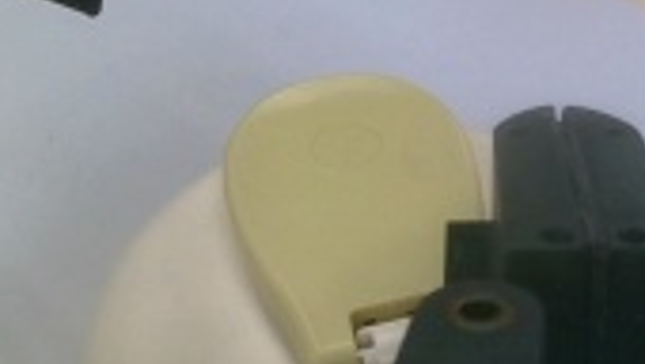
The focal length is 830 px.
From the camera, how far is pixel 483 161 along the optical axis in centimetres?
11.4

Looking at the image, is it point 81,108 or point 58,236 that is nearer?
point 58,236

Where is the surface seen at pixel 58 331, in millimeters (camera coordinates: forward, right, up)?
(269, -76, -44)

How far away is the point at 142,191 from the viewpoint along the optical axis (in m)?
0.314

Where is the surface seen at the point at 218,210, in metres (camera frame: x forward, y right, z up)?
(0.122, -0.014, -0.004)

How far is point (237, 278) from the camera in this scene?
0.368 ft

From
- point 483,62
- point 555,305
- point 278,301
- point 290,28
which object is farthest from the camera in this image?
point 290,28

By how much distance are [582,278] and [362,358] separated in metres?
0.022

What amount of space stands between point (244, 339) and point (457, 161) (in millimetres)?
32

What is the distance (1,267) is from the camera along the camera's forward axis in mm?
294

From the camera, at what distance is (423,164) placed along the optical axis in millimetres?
105

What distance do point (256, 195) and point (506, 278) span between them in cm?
4.7

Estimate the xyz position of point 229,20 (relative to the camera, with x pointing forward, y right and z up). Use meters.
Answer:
(0.402, -0.042, 0.077)

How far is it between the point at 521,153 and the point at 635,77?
255 millimetres

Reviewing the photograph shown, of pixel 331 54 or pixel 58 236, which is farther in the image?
pixel 331 54

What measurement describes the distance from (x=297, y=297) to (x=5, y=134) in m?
0.281

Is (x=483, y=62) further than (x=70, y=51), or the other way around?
(x=70, y=51)

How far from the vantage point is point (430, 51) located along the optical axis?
360mm

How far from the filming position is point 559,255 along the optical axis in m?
0.077

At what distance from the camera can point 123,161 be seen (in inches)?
12.95

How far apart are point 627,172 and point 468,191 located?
18mm

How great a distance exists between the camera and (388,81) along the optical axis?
0.130 m

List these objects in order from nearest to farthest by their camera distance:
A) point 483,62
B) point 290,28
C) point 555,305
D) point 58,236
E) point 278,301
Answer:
point 555,305 → point 278,301 → point 58,236 → point 483,62 → point 290,28
